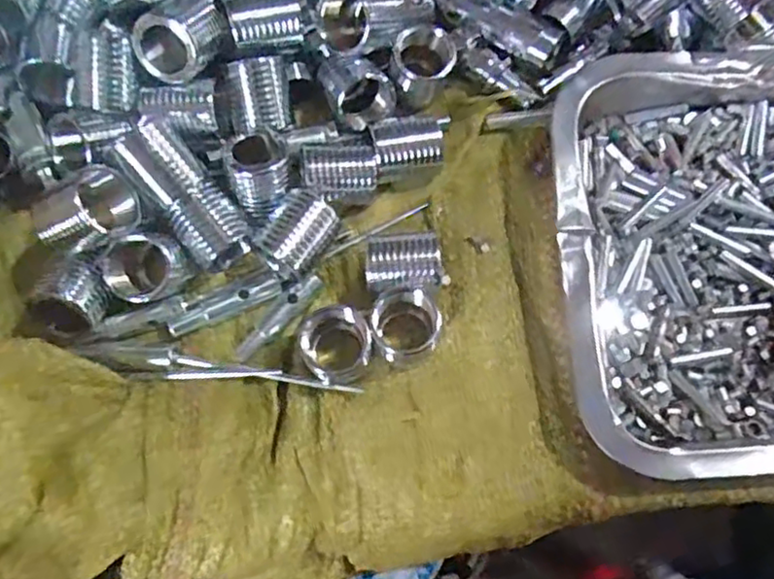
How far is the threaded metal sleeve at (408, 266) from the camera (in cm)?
29.4
